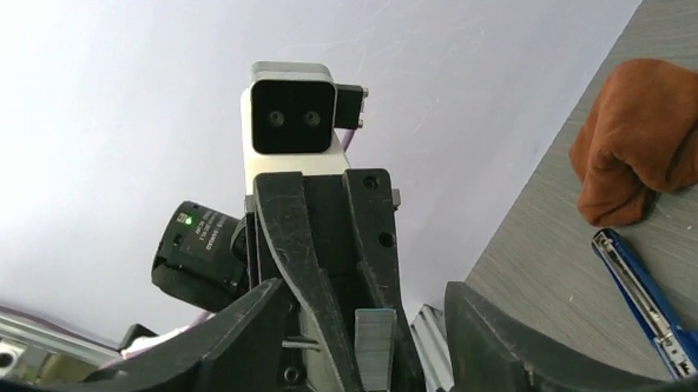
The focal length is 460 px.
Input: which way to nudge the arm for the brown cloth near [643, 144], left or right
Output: The brown cloth near [643, 144]? right.
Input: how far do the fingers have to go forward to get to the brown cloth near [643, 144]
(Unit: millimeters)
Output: About 241 millimeters, forward only.
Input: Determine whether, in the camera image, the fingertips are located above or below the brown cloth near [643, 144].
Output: In the camera image, the fingertips are below the brown cloth near [643, 144].
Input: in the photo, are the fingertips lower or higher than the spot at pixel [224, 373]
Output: The fingertips are higher in the photo.
